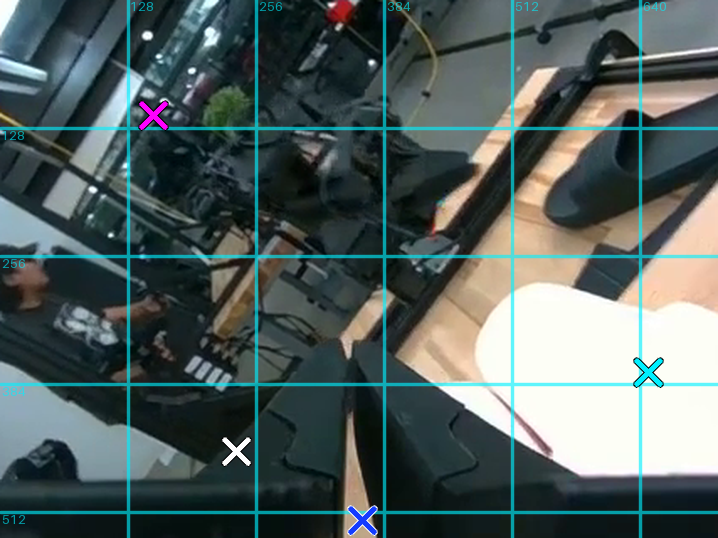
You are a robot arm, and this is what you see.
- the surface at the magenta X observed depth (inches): 179
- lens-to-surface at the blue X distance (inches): 26
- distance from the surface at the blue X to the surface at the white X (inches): 26
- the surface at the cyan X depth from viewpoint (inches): 9
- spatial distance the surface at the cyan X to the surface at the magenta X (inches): 193
